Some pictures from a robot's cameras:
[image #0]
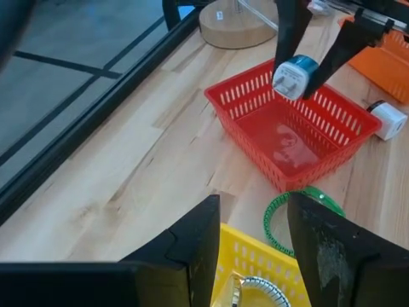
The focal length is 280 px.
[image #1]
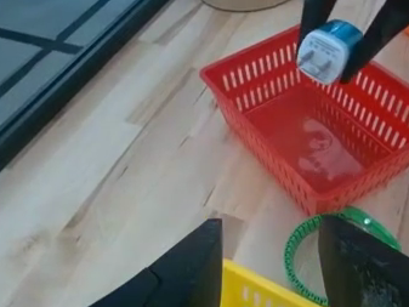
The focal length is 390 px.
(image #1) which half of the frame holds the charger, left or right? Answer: right
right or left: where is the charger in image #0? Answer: right
